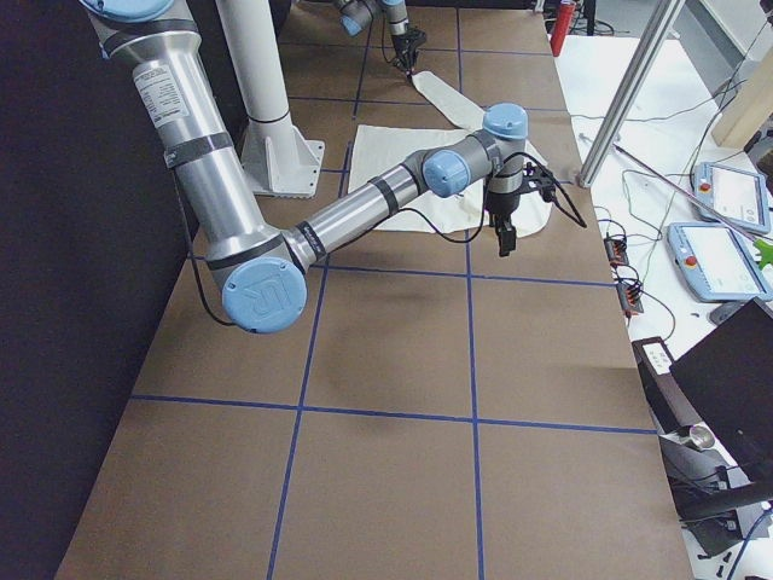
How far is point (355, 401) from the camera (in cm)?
103.0
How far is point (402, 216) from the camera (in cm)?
135.7
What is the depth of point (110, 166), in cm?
96.3
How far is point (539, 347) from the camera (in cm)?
111.2
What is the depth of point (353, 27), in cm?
162.9
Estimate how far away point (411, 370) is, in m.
1.072
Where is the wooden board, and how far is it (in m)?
(749, 109), 1.595 m
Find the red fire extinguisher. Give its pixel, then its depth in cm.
(563, 19), 197.0 cm
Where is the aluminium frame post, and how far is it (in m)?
(662, 19), 1.015 m
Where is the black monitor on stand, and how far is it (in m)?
(712, 405), 0.927 m
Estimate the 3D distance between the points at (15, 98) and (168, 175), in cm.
51.4
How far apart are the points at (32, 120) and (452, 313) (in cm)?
94.1
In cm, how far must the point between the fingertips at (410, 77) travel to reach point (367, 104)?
22.8
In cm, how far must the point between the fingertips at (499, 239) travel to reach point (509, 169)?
23.3
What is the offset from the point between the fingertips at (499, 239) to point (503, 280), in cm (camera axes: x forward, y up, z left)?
22.2, -9.2, -6.7
